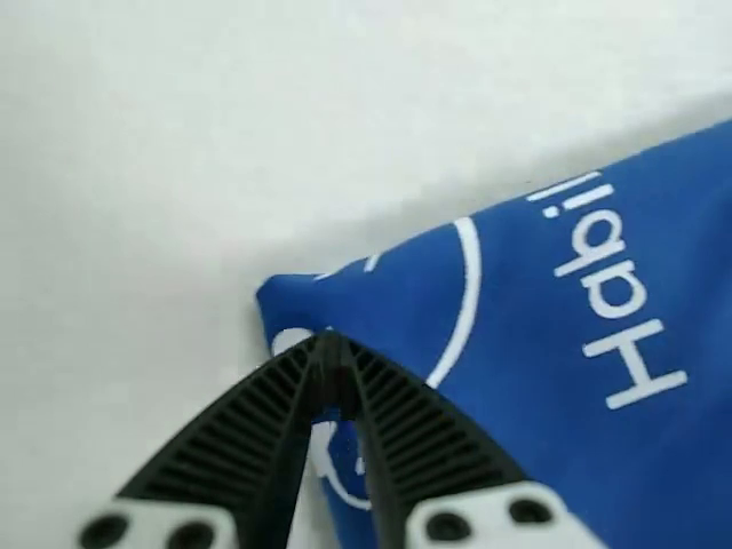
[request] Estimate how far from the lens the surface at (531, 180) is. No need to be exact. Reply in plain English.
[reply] Along the camera's viewing axis, the surface at (531, 180) is 16 centimetres out.
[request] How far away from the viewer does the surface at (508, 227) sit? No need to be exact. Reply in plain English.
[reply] In this image, the depth of the surface at (508, 227) is roughly 14 centimetres.
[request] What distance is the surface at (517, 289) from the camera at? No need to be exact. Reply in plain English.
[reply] Measured from the camera, the surface at (517, 289) is 15 centimetres away.
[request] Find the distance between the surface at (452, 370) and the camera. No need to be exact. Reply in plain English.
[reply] Seen from the camera, the surface at (452, 370) lies at a depth of 15 centimetres.
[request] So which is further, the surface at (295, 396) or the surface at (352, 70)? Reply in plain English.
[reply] Depth comparison of the surface at (295, 396) and the surface at (352, 70): the farther is the surface at (352, 70).
